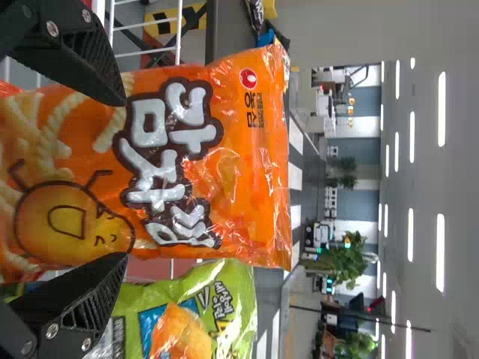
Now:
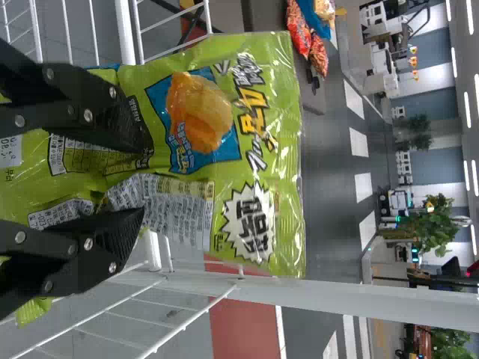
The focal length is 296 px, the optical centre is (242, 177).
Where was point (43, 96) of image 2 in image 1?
moved
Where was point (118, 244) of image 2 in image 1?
on the gripper
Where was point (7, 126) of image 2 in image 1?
moved
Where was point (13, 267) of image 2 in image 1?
on the gripper
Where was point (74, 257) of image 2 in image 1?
on the gripper
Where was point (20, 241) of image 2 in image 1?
on the gripper
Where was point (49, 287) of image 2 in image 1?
on the gripper
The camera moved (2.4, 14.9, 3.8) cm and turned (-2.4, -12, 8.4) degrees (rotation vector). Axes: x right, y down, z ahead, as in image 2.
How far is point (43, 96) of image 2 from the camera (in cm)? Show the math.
Same point in image 1: it moved, so can't triangulate
Depth by eye: about 11.5 cm
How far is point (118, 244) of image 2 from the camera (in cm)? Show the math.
Same point in image 1: it moves with the camera, so can't triangulate
Depth by eye: about 14.5 cm
